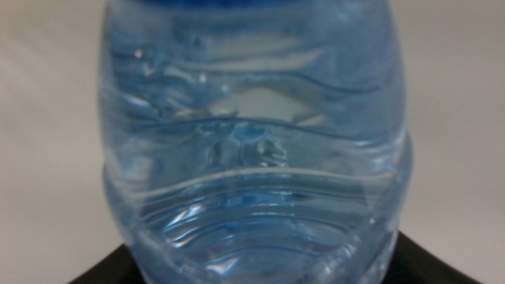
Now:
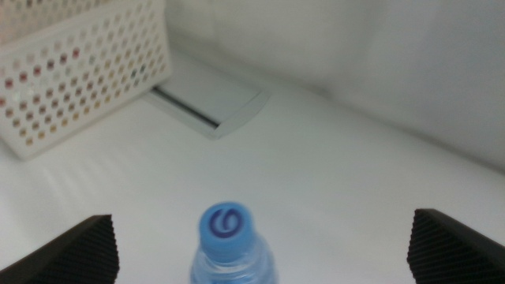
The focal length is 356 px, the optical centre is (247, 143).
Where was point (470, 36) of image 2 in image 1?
out of view
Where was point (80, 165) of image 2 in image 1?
out of view
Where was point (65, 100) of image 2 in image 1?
out of view
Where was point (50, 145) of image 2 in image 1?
out of view
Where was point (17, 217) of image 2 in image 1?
out of view
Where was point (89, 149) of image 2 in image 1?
out of view
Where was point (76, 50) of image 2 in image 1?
out of view
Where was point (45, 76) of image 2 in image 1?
out of view
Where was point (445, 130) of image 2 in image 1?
out of view
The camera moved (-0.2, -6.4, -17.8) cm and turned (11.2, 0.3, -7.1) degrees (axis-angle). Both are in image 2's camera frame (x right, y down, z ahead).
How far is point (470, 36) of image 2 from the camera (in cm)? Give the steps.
In image 1: out of view, so can't triangulate
Depth ≈ 34.8 cm
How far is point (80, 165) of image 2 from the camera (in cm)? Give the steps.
In image 1: out of view, so can't triangulate
Depth ≈ 43.0 cm
